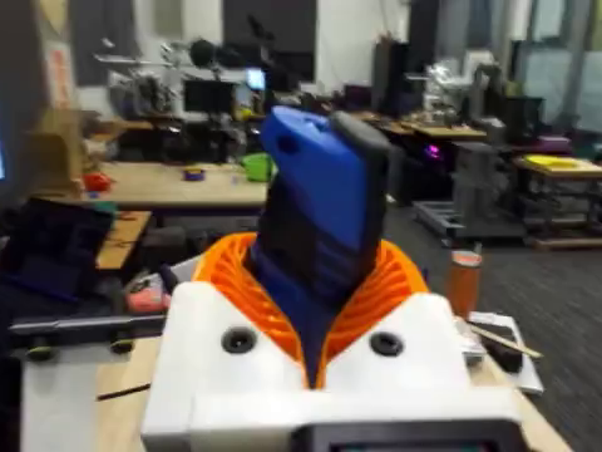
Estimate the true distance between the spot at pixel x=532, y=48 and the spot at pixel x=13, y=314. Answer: Straight line: 6.08m.
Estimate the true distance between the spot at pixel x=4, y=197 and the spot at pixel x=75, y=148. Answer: Straight line: 0.43m.
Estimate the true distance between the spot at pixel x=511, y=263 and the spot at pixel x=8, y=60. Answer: Straight line: 3.59m.
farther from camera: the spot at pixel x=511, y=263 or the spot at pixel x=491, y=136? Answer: The spot at pixel x=491, y=136 is the more distant one.
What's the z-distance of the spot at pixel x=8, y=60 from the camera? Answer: Around 2.53m.
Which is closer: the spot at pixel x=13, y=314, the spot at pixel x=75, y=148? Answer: The spot at pixel x=13, y=314.
